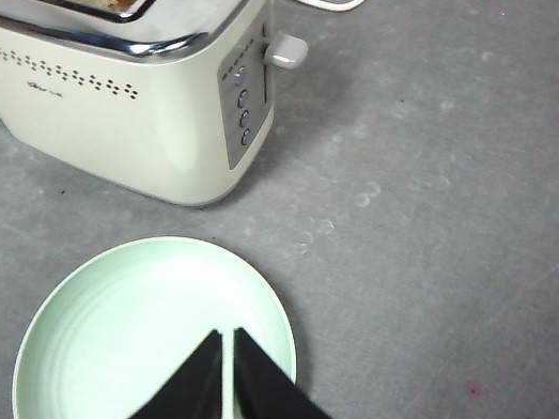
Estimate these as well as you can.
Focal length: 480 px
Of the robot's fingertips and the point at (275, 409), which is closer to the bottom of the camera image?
the point at (275, 409)
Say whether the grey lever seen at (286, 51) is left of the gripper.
no
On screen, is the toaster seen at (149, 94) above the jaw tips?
yes
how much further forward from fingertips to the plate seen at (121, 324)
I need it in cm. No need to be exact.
about 22 cm
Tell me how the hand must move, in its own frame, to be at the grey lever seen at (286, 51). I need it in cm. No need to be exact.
right by 4 cm, then up by 6 cm, then forward by 27 cm
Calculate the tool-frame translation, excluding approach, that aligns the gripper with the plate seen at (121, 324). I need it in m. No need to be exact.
left by 0.08 m, then down by 0.14 m
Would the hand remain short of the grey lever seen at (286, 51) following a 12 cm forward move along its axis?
yes
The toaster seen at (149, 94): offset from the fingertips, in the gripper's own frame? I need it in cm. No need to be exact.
left by 5 cm, then up by 4 cm, then forward by 21 cm
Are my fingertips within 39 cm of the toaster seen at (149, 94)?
yes
